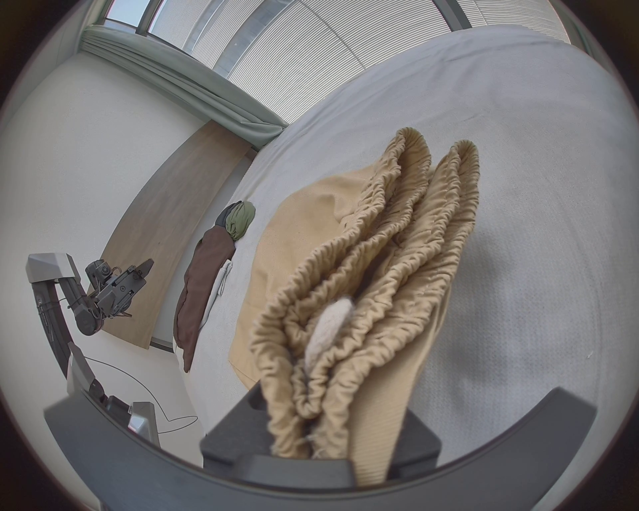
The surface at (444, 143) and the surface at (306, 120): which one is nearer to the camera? The surface at (444, 143).
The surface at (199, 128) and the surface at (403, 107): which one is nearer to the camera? The surface at (403, 107).
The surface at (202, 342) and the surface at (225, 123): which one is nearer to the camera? The surface at (202, 342).
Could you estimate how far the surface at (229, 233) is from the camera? 459 millimeters.
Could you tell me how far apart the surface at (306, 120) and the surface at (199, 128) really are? 902 millimeters.
